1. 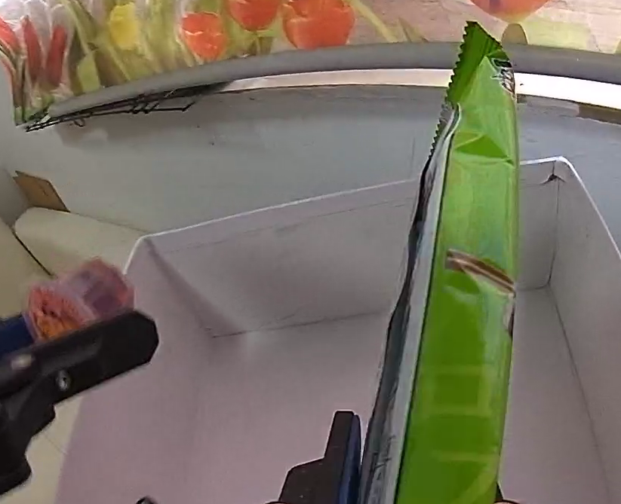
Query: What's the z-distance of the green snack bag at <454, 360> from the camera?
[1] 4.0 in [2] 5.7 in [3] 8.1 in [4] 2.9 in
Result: 4
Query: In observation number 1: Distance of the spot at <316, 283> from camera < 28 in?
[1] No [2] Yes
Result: 2
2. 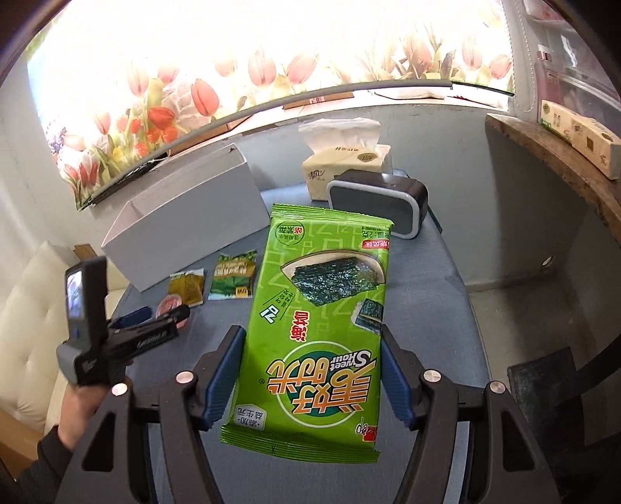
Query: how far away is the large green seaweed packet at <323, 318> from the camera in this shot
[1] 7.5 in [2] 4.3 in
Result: 2
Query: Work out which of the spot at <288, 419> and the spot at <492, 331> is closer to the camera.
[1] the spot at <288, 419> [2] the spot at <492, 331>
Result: 1
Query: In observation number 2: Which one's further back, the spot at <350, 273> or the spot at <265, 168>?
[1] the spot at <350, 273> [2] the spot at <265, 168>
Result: 2
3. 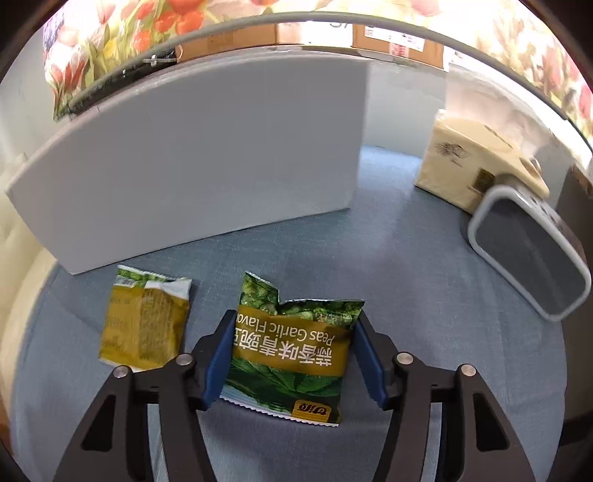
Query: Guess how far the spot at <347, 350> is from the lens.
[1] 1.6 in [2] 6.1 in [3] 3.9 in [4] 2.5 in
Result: 3
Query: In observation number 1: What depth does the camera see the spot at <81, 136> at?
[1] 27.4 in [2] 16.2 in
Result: 1
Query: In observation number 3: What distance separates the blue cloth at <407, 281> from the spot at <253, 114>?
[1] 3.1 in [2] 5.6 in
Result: 2
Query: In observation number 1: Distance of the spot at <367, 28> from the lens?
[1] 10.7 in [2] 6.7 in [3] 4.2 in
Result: 1
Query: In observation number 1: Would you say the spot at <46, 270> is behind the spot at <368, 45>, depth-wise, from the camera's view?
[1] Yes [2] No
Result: 1
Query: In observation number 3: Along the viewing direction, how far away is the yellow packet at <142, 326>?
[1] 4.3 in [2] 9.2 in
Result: 1
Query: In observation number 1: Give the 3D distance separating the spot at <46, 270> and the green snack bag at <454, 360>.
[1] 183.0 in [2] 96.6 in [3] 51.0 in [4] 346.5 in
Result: 3
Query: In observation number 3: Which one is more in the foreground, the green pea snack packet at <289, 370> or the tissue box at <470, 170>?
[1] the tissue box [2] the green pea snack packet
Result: 2
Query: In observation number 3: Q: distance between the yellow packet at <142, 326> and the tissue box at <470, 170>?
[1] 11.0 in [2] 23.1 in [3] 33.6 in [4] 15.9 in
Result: 1
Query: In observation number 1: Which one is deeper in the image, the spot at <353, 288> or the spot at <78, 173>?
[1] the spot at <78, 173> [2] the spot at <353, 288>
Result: 1
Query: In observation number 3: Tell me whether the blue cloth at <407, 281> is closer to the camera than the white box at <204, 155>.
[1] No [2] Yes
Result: 1
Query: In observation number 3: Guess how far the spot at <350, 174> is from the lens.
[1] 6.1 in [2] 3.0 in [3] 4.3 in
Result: 1
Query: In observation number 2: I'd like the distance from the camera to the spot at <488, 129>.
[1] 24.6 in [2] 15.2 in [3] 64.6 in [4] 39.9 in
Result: 2
